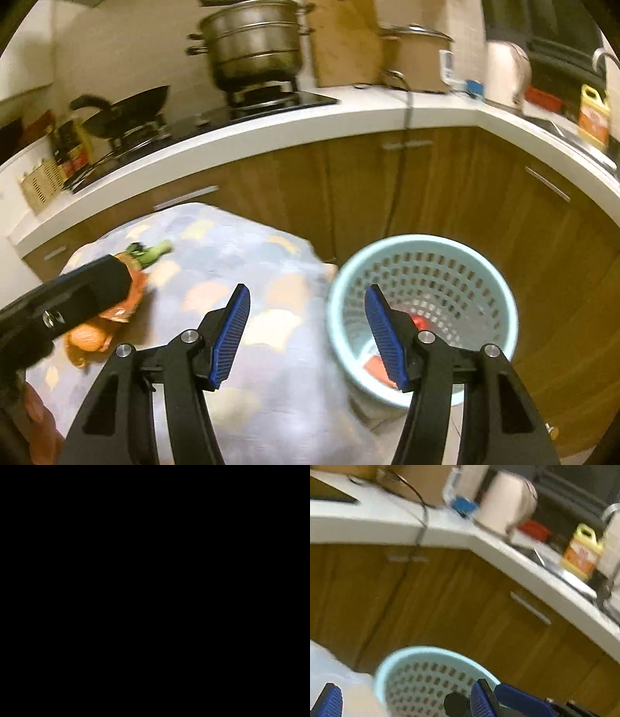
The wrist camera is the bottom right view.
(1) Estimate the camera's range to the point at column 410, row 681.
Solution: 50.2 centimeters
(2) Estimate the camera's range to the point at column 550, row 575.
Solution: 83.1 centimeters
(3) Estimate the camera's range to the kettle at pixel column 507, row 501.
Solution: 94.8 centimeters
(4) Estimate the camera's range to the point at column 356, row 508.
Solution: 50.1 centimeters
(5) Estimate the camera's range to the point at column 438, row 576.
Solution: 83.3 centimeters
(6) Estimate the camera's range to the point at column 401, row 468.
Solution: 82.9 centimeters
